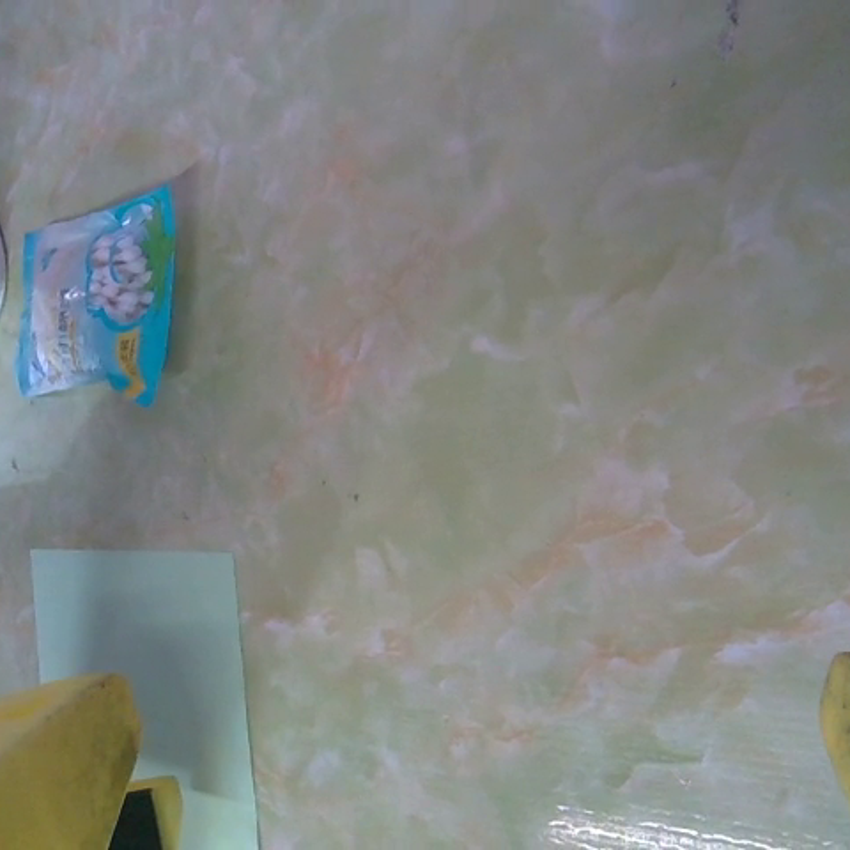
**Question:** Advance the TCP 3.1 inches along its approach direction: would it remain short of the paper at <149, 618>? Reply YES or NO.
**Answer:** YES

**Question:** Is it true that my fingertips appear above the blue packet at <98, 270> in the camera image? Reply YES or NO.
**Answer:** NO

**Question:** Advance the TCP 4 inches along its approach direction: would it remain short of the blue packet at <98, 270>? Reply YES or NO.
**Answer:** YES

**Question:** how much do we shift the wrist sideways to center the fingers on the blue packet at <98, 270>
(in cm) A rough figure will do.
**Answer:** 17 centimetres left

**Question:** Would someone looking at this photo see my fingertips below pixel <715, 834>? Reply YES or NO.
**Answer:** NO

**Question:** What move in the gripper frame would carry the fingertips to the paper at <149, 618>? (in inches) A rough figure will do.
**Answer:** 6 inches left, 6 inches down and 7 inches forward

